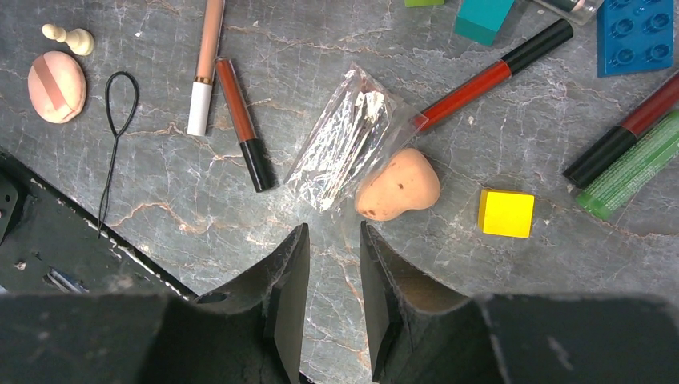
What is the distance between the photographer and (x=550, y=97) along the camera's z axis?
8.29 inches

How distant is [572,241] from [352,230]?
14.0 cm

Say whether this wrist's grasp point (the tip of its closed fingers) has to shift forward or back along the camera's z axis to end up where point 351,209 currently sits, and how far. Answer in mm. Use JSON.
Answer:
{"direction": "forward", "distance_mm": 95}

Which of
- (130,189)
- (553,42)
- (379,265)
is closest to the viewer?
(379,265)

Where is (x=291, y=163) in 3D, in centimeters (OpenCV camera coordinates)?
(-3.4, -2.2, 25.6)

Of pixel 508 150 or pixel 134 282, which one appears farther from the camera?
pixel 134 282

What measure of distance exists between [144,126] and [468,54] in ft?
0.84

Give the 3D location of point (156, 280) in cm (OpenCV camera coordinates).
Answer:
(-15.6, 7.5, 29.6)

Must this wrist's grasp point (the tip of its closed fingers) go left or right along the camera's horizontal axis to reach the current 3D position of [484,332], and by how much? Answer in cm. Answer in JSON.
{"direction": "right", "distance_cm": 1.6}

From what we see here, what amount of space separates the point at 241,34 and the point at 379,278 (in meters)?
0.23

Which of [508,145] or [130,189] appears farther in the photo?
[130,189]

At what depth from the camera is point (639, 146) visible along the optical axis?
0.19 meters

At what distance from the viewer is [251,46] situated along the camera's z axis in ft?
0.84

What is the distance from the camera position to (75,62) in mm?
293

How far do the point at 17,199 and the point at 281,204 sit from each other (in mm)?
261

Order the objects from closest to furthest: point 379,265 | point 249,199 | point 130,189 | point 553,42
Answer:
point 379,265
point 553,42
point 249,199
point 130,189

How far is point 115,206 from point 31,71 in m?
0.14

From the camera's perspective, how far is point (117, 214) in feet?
0.99

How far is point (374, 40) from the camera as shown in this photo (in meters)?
0.23

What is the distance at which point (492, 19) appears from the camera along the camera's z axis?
7.58 inches

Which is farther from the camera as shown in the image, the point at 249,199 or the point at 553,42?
the point at 249,199

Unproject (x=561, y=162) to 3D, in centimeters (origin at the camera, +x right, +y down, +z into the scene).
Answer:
(13.8, -1.9, 21.2)

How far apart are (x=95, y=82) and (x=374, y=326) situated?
32.4 cm

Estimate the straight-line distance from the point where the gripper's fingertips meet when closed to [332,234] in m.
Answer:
0.10

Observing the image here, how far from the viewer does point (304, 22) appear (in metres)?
0.24

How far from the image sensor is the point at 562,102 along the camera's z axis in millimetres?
209

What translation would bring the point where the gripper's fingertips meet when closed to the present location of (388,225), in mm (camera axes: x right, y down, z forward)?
(37, 6, 92)
